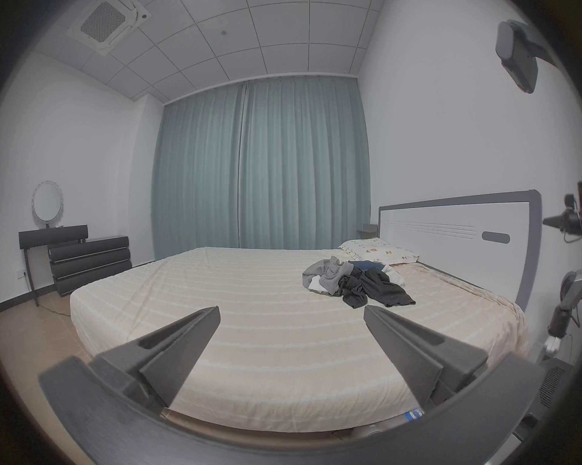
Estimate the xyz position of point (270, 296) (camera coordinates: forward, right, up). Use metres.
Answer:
(0.641, -0.083, -0.275)

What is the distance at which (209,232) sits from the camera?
204.4cm

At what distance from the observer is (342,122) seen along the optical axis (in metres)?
1.78

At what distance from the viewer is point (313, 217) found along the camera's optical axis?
192.8 centimetres

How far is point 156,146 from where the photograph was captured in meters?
1.99

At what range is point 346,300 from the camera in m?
0.58

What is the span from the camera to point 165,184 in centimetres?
203.4

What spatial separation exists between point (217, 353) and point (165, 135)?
319.2 cm

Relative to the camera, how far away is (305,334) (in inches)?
16.09

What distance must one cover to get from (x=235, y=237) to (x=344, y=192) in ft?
5.02

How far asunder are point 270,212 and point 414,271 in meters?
1.61

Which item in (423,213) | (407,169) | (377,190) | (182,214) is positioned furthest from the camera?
(182,214)

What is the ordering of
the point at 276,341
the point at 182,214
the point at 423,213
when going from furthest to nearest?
the point at 182,214 → the point at 423,213 → the point at 276,341

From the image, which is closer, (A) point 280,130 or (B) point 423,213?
(B) point 423,213

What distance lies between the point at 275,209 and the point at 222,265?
3.536 ft

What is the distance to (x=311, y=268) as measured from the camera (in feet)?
2.57

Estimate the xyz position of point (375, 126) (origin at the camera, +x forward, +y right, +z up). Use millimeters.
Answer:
(1484, 1005, 1243)

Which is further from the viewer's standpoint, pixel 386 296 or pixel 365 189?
pixel 365 189

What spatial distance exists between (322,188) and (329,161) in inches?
14.36

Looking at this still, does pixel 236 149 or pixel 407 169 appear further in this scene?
pixel 236 149

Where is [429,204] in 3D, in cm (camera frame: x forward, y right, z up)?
(81.0, 91.5, 17.8)

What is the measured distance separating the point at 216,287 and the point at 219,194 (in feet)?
5.30

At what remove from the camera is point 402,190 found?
3.784 ft
